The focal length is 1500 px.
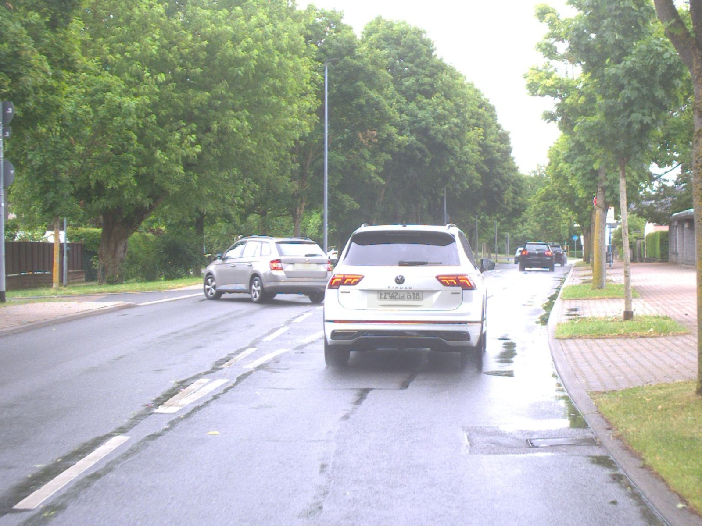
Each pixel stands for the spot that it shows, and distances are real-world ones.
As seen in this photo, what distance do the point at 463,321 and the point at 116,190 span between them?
132ft

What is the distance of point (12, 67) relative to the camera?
2134 centimetres

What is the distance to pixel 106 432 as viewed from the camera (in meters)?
11.2

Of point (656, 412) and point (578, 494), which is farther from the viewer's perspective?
point (656, 412)

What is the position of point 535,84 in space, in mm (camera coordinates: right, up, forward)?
(4514, 4339, 36748)

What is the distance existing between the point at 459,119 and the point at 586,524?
65132mm

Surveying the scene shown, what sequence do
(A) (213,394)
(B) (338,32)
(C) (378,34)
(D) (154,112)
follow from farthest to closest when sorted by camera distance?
(C) (378,34)
(B) (338,32)
(D) (154,112)
(A) (213,394)

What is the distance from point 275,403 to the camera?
13.2 m

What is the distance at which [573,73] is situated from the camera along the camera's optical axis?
36.1 metres

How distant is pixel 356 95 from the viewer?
63.6 metres

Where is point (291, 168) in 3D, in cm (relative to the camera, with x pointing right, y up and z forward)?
(-240, 374, 5998)

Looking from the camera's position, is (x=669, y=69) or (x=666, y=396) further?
(x=669, y=69)

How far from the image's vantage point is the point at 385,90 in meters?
63.0

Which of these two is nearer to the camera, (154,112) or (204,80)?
(154,112)

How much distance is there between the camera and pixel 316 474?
938 centimetres

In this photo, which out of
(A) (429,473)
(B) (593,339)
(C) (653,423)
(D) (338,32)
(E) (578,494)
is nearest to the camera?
(E) (578,494)

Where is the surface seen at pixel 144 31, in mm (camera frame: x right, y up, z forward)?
(-6739, 7503, 48926)

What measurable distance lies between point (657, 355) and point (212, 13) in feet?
113

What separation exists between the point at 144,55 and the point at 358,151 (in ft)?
55.2

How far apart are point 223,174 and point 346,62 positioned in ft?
40.5

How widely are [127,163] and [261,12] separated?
10307 millimetres

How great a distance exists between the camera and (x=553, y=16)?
124 ft

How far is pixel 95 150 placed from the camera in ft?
165
